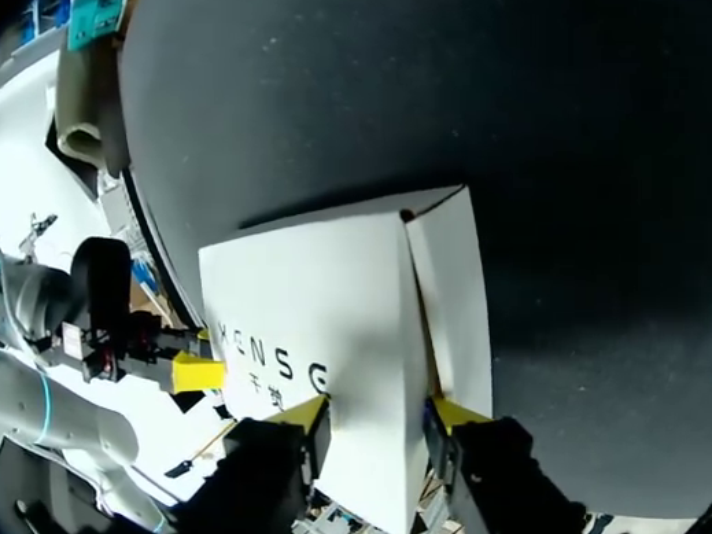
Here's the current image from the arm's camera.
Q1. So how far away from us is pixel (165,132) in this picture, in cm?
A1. 26.6 cm

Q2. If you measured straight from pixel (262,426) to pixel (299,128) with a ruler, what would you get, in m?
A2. 0.131 m

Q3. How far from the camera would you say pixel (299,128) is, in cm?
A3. 13.3 cm

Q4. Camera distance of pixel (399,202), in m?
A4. 0.096 m

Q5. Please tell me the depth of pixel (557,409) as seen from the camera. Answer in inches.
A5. 4.2 in

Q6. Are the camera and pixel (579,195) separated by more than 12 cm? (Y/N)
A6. N

